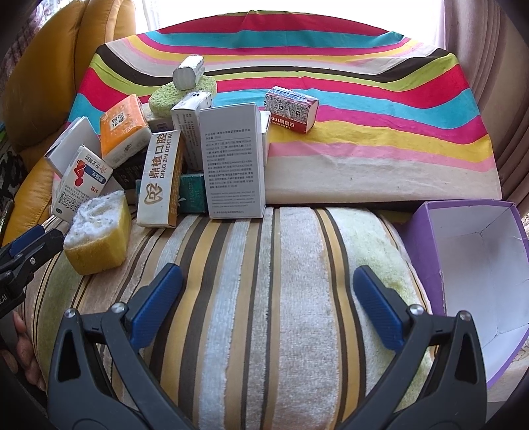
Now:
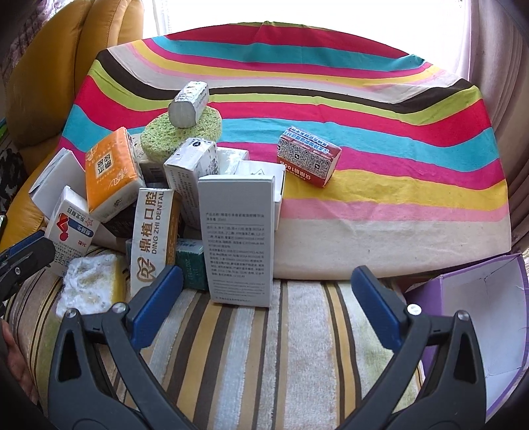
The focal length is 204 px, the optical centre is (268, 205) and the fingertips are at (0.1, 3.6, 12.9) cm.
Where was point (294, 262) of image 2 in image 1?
[282, 186]
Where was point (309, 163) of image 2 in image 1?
[292, 111]
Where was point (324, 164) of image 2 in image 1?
[304, 110]
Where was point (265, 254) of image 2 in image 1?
[253, 162]
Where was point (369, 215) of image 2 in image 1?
[349, 153]
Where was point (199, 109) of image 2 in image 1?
[198, 74]
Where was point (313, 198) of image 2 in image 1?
[297, 141]
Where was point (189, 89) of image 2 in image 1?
[189, 60]
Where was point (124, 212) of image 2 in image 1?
[133, 158]
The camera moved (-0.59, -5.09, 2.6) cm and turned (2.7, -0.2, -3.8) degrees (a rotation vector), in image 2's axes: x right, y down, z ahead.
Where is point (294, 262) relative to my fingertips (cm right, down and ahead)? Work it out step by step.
Same point in image 1: (282, 186)
Lens distortion: small
Corrected for the turn = (282, 186) rotated by (-2.7, 0.2, 3.8) degrees = (284, 197)
Parallax in y = 197 − 262 = -65 px
Pixels from centre = 197 − 205 = -8 px
Depth = (focal length × move down − pixels from centre × move ahead) / parallax = (204 × (-5.09) − (-8) × 2.6) / (-65) = (-1038.36 − (-20.8)) / (-65) = -1017.56 / (-65) = 15.7 cm
Right of the camera ≈ 2.1 cm
Down from the camera ≈ 4.5 cm
From the fingertips = (right, down, depth) − fingertips = (2.1, 4.5, 15.7) − (0.1, 3.6, 12.9) = (2.0, 0.9, 2.8) cm
If I closed now, would that point be between the fingertips? no
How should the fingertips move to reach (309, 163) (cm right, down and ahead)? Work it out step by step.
Same point in image 1: (292, 111)
Lens distortion: too large to triangulate
Depth by eye ≈ 18.2 cm
Right of the camera ≈ 3.9 cm
Down from the camera ≈ -3.9 cm
From the fingertips = (right, down, depth) − fingertips = (3.9, -3.9, 18.2) − (0.1, 3.6, 12.9) = (3.8, -7.5, 5.3) cm
If I closed now, would that point be between the fingertips? no
